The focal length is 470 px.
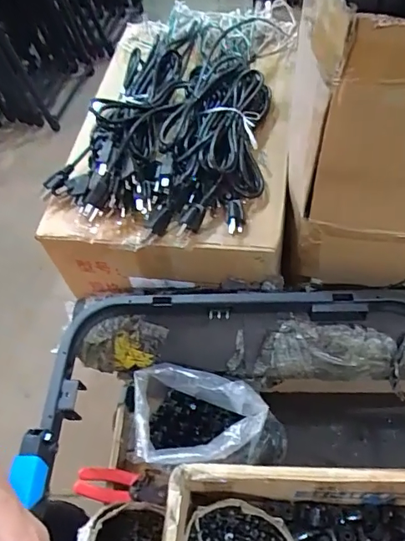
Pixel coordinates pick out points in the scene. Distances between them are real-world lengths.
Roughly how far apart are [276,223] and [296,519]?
428 millimetres

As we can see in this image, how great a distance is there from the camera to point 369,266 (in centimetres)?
65.3

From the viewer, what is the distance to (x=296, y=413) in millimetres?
817

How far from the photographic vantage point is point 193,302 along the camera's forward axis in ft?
2.05

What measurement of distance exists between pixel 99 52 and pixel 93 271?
2.28 metres

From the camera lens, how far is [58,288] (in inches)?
74.77

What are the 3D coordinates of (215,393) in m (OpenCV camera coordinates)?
(0.017, 0.165, 0.627)

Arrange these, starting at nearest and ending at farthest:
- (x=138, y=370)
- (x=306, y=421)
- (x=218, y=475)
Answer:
(x=218, y=475)
(x=138, y=370)
(x=306, y=421)

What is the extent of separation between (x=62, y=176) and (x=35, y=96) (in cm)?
176.5

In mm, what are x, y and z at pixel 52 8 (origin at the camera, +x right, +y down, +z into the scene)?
(-776, -1349, 2450)

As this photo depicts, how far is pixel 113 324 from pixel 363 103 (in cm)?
42.2

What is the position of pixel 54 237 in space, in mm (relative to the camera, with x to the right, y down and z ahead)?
(-207, -45, 662)

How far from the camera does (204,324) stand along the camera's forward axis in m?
0.64

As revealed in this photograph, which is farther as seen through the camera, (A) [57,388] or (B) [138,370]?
(B) [138,370]

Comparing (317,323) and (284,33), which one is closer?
(317,323)

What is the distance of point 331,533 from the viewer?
62.7cm

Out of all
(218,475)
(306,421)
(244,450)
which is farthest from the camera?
(306,421)

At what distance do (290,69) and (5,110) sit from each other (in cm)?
193.3

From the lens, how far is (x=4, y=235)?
201.1 cm

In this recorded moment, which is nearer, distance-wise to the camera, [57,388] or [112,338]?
[57,388]

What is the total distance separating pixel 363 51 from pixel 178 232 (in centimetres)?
31.6

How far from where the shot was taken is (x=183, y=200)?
678mm

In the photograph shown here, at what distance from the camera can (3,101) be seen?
2302mm
